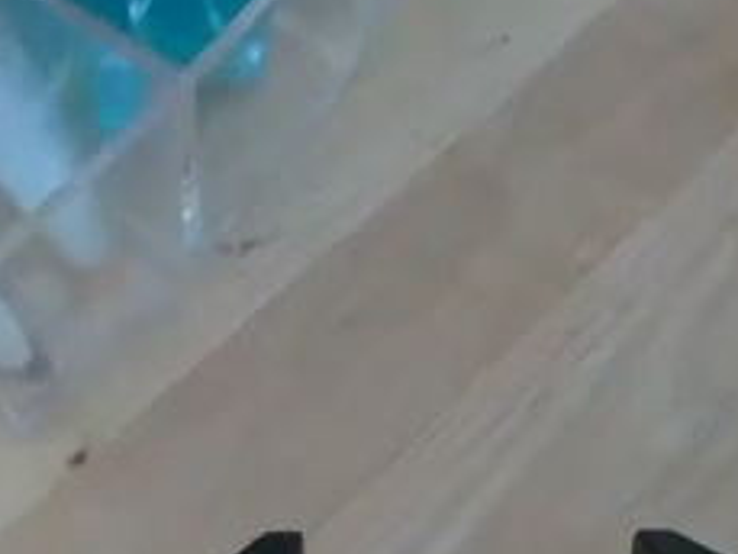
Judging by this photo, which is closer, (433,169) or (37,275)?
(37,275)

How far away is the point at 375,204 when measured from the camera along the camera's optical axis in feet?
0.86

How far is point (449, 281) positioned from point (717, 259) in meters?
0.07

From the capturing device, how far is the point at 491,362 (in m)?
0.25

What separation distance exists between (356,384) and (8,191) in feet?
0.29

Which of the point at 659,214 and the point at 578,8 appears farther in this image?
the point at 578,8

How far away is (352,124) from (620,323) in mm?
83

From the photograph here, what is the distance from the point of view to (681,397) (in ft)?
0.83

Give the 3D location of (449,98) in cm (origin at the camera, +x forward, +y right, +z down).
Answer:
(27.5, 2.1, -4.5)

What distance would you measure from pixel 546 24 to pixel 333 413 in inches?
4.86

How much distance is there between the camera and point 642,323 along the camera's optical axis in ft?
0.85

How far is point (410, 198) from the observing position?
0.26 metres

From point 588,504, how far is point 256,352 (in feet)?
0.28

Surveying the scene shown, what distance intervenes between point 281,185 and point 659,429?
10.9 cm

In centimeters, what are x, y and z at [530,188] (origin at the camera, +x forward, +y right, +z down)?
(26.8, 4.1, -2.2)

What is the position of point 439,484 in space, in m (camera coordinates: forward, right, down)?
(0.236, 0.016, 0.048)

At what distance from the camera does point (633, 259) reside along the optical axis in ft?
0.87

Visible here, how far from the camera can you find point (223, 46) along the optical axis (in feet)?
0.60

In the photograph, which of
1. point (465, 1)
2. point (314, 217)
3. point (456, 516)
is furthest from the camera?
point (465, 1)

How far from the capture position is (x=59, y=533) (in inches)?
8.73

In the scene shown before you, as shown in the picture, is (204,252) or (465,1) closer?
(204,252)

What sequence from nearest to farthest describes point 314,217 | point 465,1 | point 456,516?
point 456,516, point 314,217, point 465,1

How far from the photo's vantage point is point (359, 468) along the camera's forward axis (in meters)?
0.23
